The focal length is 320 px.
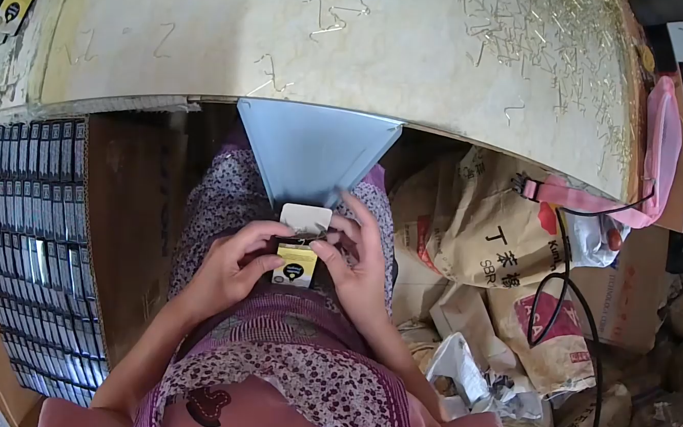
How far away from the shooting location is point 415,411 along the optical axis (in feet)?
0.71

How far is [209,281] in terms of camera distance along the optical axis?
28.9 centimetres

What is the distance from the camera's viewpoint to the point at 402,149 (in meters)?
0.96

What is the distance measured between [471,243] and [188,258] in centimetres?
54.9

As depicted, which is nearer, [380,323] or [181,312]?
[181,312]

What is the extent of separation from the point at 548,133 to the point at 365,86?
0.749 feet

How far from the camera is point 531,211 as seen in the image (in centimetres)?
51.5

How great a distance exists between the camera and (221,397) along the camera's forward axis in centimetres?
18.3

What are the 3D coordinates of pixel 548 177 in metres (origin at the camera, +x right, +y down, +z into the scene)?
(0.378, -0.073, 0.479)

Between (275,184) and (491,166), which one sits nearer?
(275,184)

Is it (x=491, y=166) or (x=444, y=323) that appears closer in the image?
(x=491, y=166)

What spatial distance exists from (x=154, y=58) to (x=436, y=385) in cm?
102.9

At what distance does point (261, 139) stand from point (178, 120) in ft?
2.42

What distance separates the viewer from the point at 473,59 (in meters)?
0.28

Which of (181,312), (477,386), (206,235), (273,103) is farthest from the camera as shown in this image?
(477,386)

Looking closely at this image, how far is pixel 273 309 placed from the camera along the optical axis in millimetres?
321

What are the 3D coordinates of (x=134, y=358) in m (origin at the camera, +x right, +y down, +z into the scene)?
(-0.223, 0.158, 0.263)

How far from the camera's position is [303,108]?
0.26m

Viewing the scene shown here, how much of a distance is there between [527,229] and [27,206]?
794 mm

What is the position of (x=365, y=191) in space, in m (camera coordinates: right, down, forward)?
(0.040, -0.037, 0.518)

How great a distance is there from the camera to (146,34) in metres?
0.21

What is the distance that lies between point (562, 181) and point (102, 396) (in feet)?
2.46

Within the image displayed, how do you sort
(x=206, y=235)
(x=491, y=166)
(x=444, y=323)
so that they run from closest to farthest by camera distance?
(x=206, y=235) < (x=491, y=166) < (x=444, y=323)
